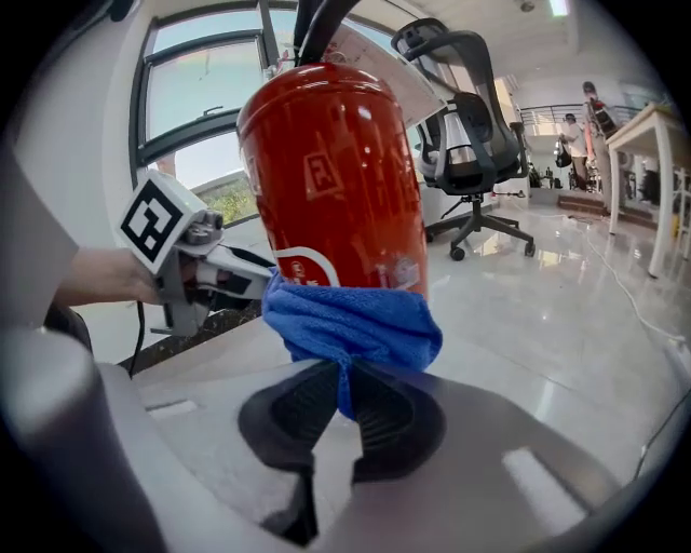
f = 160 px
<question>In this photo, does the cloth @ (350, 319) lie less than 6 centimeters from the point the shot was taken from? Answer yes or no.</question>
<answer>no</answer>
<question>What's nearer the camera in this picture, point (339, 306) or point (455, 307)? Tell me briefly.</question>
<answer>Point (339, 306).</answer>
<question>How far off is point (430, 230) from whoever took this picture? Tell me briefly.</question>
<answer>About 98.9 centimeters.</answer>
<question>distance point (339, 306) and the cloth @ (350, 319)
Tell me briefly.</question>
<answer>My estimate is 1.1 centimeters.</answer>
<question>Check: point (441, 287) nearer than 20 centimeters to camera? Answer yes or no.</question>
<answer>no</answer>
